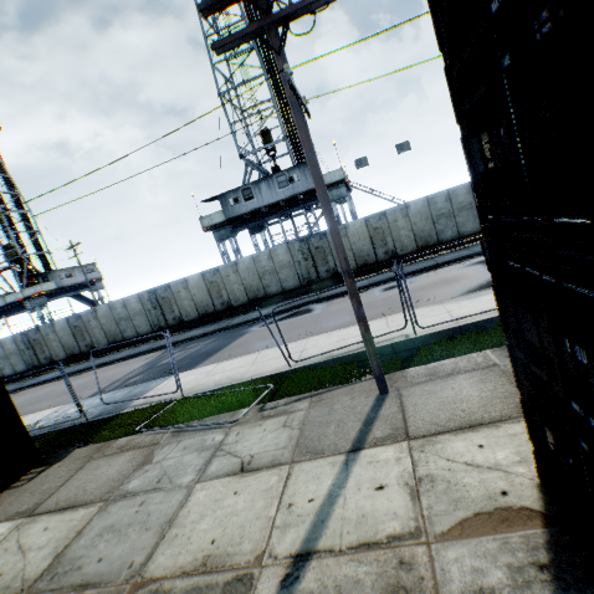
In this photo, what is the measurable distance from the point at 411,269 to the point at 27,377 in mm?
29003

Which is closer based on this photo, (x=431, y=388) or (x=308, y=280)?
(x=431, y=388)

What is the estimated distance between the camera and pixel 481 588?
3681 mm

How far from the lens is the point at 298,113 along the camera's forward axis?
7.43 m

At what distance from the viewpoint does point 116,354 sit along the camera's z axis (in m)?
26.8

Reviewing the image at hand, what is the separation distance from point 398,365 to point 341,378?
1.47 metres

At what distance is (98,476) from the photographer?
29.3 ft

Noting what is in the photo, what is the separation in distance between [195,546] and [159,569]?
528 millimetres

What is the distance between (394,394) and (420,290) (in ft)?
32.3

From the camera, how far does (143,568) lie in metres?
5.48

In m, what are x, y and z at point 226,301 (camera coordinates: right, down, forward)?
(-4.62, 0.36, 26.27)

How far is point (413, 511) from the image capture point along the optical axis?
489 centimetres

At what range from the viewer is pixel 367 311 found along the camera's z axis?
54.3 ft

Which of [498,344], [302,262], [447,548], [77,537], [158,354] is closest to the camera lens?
[447,548]

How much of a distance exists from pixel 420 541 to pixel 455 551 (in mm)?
398

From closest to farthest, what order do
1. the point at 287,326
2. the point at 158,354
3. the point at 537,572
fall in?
the point at 537,572
the point at 287,326
the point at 158,354

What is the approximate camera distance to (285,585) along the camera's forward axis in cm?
443

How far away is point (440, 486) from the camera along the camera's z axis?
16.9 feet

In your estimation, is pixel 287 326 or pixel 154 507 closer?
pixel 154 507

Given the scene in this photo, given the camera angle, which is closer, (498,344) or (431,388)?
(431,388)

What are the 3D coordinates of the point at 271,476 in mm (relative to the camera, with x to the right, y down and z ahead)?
(-431, 3073, 6663)

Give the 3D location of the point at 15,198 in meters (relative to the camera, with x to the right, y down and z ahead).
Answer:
(-30.37, -10.54, 43.56)

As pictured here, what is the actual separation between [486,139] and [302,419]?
21.1 ft
